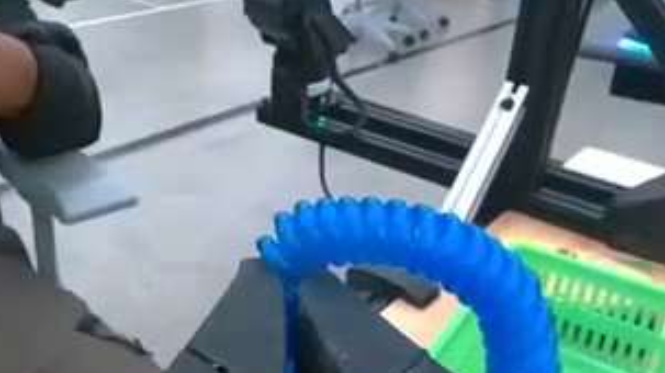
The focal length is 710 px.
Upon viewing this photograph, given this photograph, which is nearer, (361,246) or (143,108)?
(361,246)

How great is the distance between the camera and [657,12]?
0.520m

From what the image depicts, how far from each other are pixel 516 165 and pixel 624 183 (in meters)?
0.123

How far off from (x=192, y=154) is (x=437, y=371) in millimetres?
2617

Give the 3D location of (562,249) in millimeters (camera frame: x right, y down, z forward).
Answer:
(172, 47, 575)

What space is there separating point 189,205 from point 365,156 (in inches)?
65.57

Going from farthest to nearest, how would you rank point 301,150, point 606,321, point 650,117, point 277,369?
point 301,150 > point 650,117 > point 606,321 > point 277,369

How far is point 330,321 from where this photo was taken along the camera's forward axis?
0.084 meters

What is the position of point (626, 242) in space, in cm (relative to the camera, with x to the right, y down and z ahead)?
(6.0, 1.1, 15.8)

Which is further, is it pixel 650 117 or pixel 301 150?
pixel 301 150

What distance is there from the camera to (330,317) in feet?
0.278

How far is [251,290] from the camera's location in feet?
0.304

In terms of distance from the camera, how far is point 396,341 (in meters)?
0.080

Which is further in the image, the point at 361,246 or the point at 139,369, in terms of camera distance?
the point at 139,369

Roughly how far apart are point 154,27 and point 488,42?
6.336 feet

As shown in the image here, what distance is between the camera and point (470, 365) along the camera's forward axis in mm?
413

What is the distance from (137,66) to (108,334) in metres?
2.948

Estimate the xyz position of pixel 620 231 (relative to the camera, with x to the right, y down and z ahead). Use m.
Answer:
(0.058, 0.009, 0.156)

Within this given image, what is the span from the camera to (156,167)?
2.512 m

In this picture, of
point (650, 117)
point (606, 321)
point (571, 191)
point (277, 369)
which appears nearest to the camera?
point (277, 369)

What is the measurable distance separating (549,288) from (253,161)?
2217mm

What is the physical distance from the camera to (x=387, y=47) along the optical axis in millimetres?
3773

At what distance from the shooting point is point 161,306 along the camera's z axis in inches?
71.37
